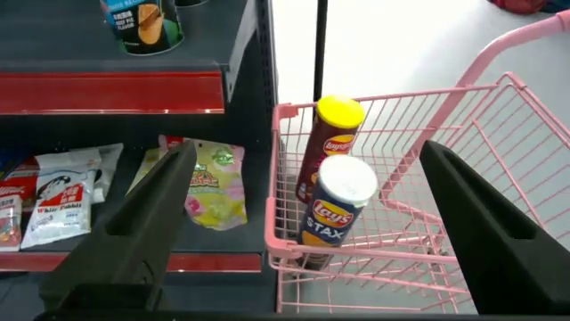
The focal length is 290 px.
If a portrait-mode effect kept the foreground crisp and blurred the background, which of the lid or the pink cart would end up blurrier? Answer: The pink cart
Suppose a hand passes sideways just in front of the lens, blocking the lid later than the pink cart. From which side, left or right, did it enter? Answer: Right
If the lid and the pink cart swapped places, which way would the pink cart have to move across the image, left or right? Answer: Left
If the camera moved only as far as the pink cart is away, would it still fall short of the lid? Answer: No
